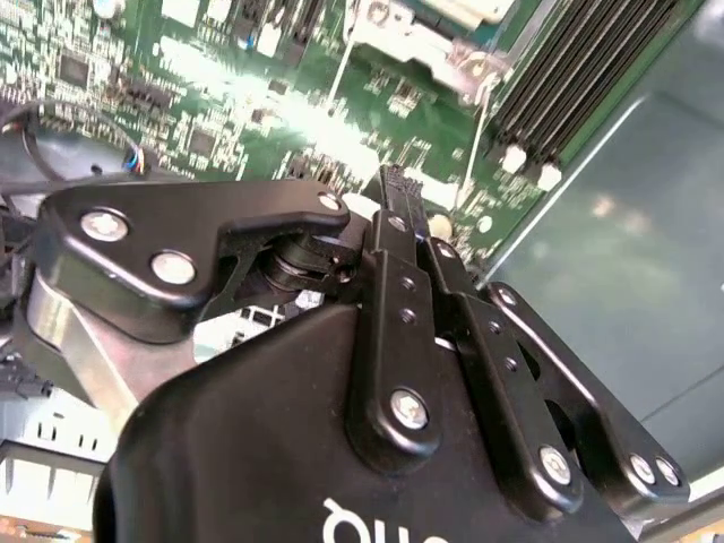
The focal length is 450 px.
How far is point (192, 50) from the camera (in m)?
0.189
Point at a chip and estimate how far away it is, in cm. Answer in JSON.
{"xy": [74, 70], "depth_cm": 19.4}
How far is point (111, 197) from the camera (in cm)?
7.8
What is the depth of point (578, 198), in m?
0.212
